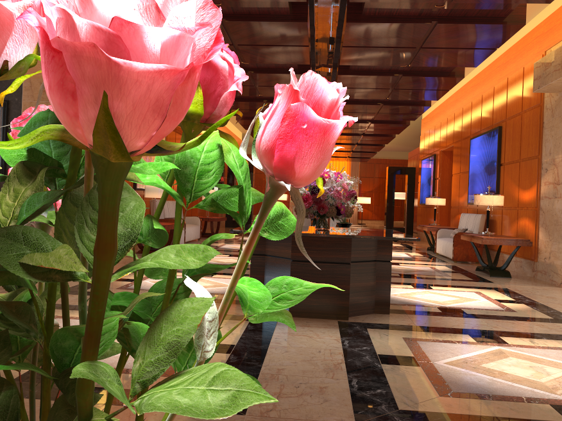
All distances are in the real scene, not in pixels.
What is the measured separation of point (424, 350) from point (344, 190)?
75.7 inches

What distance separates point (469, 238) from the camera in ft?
30.2

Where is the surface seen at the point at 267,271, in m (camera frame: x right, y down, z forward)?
(-0.13, 0.57, 5.35)

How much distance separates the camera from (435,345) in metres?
4.20

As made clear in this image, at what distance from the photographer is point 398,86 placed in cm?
1077

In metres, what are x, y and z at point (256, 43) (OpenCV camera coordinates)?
(-0.35, -2.41, 8.18)

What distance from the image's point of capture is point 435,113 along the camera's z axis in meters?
16.8

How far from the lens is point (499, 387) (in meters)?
3.25

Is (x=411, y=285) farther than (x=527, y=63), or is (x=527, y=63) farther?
(x=527, y=63)

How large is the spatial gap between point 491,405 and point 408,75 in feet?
25.6

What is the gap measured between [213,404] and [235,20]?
24.3ft

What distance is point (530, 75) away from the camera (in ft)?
30.3

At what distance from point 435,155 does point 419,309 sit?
11529 mm

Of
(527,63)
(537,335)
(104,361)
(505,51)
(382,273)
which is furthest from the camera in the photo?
(505,51)

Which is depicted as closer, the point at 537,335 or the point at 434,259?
the point at 537,335

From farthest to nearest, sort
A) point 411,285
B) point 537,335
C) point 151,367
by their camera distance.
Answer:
point 411,285, point 537,335, point 151,367

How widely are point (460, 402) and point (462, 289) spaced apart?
177 inches

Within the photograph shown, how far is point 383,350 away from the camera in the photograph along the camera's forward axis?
13.0 ft

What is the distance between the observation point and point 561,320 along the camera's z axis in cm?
544

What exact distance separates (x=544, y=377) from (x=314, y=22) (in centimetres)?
775

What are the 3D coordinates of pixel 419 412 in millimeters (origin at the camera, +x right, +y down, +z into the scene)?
(674, 982, 2800)

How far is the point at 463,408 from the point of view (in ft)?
9.47

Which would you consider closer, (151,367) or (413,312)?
(151,367)
